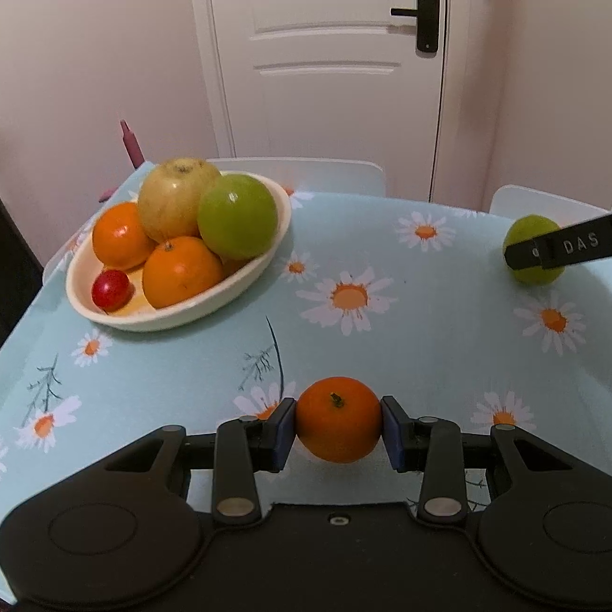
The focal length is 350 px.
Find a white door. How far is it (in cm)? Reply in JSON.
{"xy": [335, 85], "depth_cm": 94.8}
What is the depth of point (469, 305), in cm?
23.6
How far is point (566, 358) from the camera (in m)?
0.204
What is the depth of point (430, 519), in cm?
5.7
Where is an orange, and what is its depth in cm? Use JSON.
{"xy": [338, 419], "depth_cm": 12.6}
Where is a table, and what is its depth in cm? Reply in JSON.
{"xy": [391, 339], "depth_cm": 21.9}
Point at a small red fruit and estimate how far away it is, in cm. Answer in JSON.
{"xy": [110, 288], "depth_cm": 21.9}
